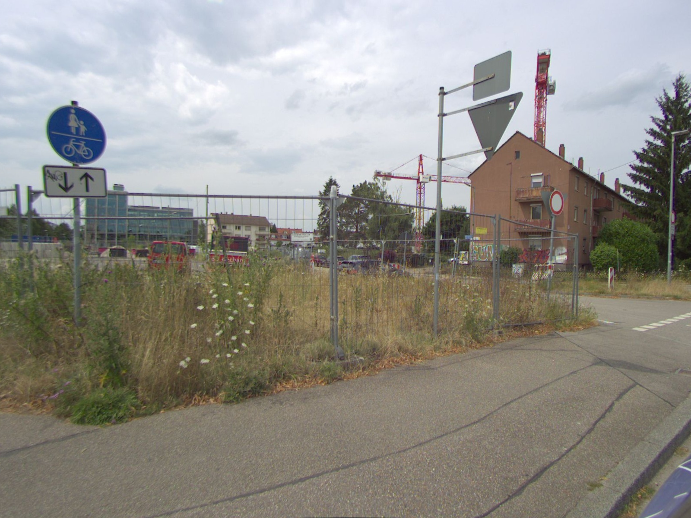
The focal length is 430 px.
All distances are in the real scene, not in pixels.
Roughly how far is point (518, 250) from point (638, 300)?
19.5 m

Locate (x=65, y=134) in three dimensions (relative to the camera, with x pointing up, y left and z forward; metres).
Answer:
(1.32, 3.07, 4.71)

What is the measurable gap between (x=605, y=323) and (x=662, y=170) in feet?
134

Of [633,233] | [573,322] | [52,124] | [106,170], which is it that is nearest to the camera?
[52,124]

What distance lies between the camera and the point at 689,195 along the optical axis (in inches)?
1554

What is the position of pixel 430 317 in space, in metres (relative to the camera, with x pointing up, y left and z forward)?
(-0.88, -1.32, 6.65)

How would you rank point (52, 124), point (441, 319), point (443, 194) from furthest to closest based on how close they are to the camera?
point (441, 319)
point (443, 194)
point (52, 124)

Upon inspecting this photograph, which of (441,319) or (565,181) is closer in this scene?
(441,319)

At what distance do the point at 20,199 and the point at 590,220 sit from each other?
4739 cm

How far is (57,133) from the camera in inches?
184

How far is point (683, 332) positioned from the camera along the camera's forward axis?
360 inches

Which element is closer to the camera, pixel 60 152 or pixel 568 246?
pixel 60 152

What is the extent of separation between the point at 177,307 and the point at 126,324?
53 centimetres

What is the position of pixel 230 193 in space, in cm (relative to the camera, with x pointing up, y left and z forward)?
(73, 132, 493)

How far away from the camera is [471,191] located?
43647mm

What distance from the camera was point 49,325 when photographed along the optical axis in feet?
13.4

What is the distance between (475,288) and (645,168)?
4520 cm

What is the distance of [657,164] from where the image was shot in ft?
140

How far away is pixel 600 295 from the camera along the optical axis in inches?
739

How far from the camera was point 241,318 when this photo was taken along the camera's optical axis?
18.6 ft

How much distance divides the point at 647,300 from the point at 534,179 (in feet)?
82.8

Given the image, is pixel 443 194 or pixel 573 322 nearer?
pixel 443 194

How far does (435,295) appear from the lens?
7.42 meters
